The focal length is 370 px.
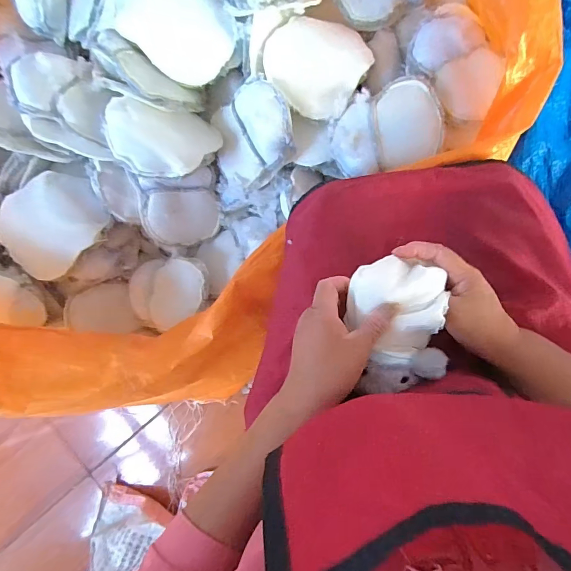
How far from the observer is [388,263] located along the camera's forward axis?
35.8 cm

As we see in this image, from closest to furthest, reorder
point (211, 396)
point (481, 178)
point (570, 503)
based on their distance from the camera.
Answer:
point (570, 503), point (481, 178), point (211, 396)

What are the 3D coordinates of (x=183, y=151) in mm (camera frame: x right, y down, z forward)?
(-147, -198, 604)

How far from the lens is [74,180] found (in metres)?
0.68

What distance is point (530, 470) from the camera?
0.618ft

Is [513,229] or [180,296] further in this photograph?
[180,296]

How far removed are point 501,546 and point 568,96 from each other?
2.780ft

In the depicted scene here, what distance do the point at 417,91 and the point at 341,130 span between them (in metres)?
0.13

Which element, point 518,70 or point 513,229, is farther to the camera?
point 518,70

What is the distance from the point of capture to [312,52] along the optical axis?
610mm

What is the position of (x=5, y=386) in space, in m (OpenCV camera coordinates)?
(-0.365, 0.136, 0.535)

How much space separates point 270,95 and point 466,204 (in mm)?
338

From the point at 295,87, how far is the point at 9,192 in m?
0.50

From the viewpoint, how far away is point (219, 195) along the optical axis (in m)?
0.73

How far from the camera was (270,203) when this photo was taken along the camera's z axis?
693 millimetres

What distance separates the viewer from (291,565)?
6.91 inches

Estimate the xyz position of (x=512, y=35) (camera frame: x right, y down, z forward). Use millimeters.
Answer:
(291, -317, 468)

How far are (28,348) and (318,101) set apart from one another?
56.1cm

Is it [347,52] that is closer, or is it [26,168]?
[347,52]

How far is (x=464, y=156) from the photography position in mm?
518

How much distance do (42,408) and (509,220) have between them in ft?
2.22

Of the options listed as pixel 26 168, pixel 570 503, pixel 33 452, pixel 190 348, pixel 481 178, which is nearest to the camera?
pixel 570 503

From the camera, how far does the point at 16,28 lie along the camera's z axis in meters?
0.78
